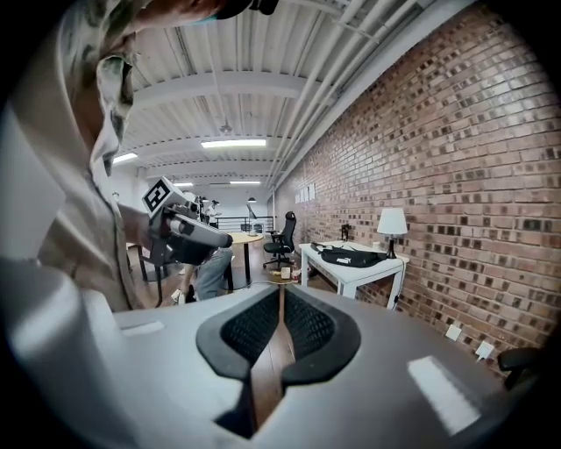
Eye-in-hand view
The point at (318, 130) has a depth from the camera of 202.9 cm.
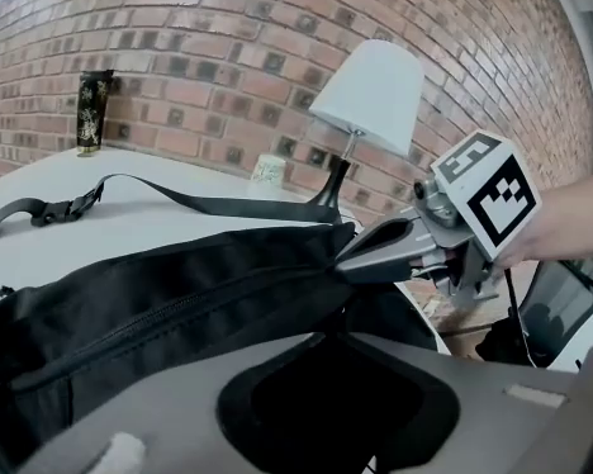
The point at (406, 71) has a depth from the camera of 23.3 cm.
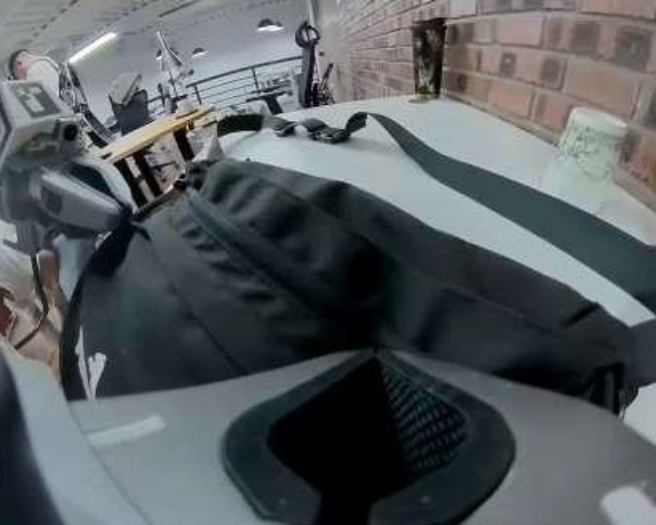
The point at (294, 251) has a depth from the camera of 12.8 cm.
